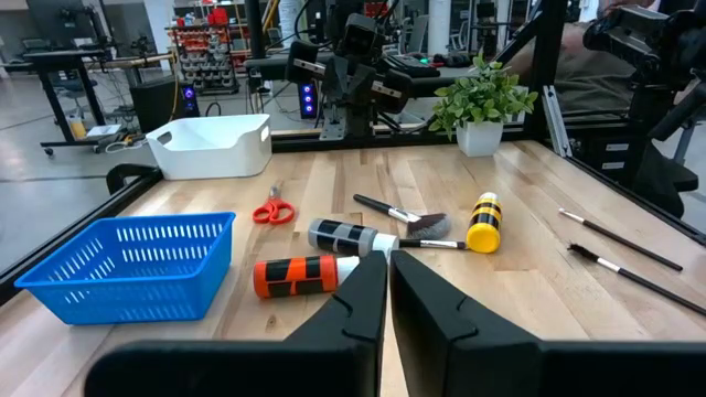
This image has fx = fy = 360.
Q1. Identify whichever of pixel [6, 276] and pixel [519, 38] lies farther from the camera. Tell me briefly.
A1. Farther: pixel [519, 38]

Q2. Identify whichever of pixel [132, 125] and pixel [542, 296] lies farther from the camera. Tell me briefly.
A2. Farther: pixel [132, 125]

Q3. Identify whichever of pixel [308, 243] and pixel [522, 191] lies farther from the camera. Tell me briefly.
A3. Farther: pixel [522, 191]

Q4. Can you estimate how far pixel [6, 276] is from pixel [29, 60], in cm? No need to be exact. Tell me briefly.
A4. 440 centimetres

